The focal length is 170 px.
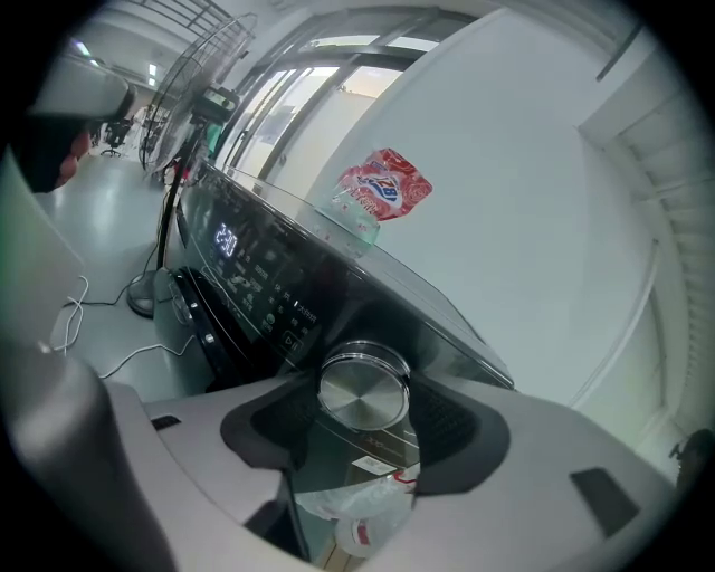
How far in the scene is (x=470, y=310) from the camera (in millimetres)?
785

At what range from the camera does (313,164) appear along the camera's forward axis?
1.302m

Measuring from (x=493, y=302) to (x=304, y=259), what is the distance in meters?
0.957

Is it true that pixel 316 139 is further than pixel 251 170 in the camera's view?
No

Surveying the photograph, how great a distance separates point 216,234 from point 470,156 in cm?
110.4

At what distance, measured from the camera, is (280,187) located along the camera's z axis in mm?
1458

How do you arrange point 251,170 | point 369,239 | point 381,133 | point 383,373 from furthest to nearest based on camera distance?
point 251,170 > point 381,133 > point 369,239 > point 383,373

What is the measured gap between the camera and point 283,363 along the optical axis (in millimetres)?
131

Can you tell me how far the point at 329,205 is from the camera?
1.224 ft

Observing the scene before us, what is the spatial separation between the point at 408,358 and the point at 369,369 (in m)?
0.029

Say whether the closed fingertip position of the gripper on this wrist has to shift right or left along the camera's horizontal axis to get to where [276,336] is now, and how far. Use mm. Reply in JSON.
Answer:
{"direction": "left", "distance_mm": 62}

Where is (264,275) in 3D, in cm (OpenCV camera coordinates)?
(-7.8, -1.1, 12.6)

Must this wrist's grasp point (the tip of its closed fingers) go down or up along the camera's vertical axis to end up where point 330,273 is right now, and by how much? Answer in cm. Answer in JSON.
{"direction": "up", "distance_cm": 6.5}

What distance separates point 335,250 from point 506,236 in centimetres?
96.1

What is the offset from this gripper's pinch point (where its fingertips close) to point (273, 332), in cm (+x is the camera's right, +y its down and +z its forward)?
(-6.5, -1.8, 2.1)

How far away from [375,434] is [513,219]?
104.3cm

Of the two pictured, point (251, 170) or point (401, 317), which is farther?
point (251, 170)

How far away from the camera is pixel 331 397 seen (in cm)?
9.8

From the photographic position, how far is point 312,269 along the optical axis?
0.115m

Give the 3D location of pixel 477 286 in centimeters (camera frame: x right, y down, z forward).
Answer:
(58.9, -1.5, 76.0)

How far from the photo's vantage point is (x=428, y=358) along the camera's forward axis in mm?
108

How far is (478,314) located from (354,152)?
3.774 ft

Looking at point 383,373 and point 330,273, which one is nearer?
point 383,373

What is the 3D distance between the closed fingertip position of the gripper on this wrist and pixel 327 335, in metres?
0.028

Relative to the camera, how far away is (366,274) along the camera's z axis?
11.6 cm

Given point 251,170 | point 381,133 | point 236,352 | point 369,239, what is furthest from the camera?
point 251,170

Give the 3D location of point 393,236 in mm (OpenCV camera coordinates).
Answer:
(173, -279, 859)
